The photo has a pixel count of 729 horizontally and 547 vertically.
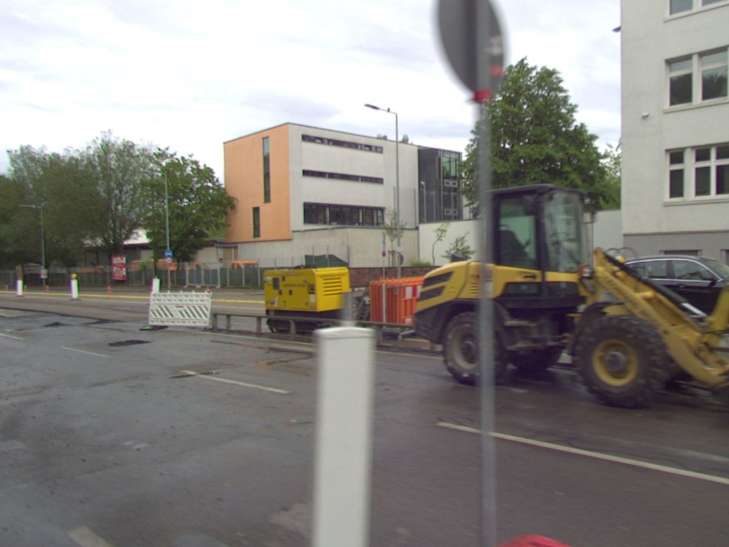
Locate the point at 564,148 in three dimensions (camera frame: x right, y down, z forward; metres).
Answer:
(15.87, -9.65, 45.88)

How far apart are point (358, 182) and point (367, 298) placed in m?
46.2

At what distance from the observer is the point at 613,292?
7.01 meters

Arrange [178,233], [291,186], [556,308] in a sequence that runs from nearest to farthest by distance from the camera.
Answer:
1. [556,308]
2. [291,186]
3. [178,233]

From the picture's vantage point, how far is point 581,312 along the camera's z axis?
732 cm

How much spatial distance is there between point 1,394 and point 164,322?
9.82m

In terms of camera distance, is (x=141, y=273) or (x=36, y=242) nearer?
(x=141, y=273)

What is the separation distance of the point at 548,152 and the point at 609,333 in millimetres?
39814

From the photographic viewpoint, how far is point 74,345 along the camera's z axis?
47.1 feet

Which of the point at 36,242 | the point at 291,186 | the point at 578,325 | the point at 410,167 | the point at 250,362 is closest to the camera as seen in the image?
the point at 578,325

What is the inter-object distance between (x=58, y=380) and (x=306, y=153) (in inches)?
1870

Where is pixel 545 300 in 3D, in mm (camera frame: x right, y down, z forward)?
(2323, 340, 7440)

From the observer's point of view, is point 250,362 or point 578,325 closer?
point 578,325

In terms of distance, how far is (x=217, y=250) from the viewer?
7541 cm

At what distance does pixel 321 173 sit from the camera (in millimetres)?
56210

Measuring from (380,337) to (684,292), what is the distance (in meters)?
7.84

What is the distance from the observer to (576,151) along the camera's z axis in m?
44.9

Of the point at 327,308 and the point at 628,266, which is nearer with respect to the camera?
the point at 628,266

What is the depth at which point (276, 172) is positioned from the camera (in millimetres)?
55466

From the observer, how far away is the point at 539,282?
294 inches

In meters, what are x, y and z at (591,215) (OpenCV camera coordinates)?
(3.28, -0.81, 8.32)

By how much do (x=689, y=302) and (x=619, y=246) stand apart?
1.11 m

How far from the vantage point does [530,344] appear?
24.4 feet
